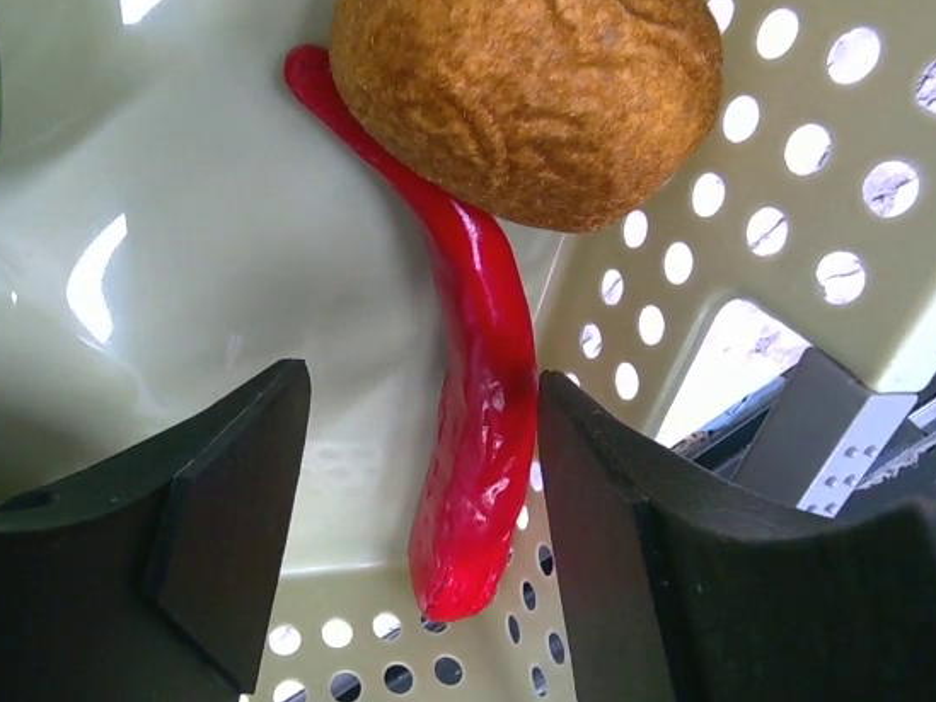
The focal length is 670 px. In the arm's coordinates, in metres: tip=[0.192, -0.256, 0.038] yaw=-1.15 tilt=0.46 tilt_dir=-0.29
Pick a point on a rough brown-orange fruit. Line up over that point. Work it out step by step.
Rough brown-orange fruit: pixel (527, 48)
Spot straight below the gripper: (397, 343)
Error right in the picture: about 0.011 m
Error up in the picture: about 0.075 m
Picture right, in the arm's axes = (cos(yaw), sin(yaw)) = (cos(-1.15), sin(-1.15)) = (0.408, -0.913)
Picture up, in the arm's axes = (-sin(yaw), cos(yaw)) = (0.913, 0.408)
Move = error right * picture right + error up * picture up = 0.011 * (0.408, -0.913) + 0.075 * (0.913, 0.408) = (0.073, 0.021) m
New position = tip + move = (0.192, -0.256) + (0.073, 0.021) = (0.265, -0.235) m
Distance to move = sqrt(0.073^2 + 0.021^2) = 0.076 m
Lined up before the move (within 0.02 m)? 0.076 >= 0.02, so no
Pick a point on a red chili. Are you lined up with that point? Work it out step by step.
Red chili: pixel (485, 380)
Spot straight below the gripper: (397, 343)
Error right in the picture: about 0.015 m
Error up in the picture: about 0.000 m
Picture right, in the arm's axes = (cos(yaw), sin(yaw)) = (cos(-1.15), sin(-1.15)) = (0.408, -0.913)
Picture up, in the arm's axes = (-sin(yaw), cos(yaw)) = (0.913, 0.408)
Move = error right * picture right + error up * picture up = 0.015 * (0.408, -0.913) + 0.000 * (0.913, 0.408) = (0.006, -0.014) m
New position = tip + move = (0.192, -0.256) + (0.006, -0.014) = (0.198, -0.270) m
Distance to move = sqrt(0.006^2 + (-0.014)^2) = 0.015 m
Lined up (within 0.02 m)? 0.015 < 0.02, so yes
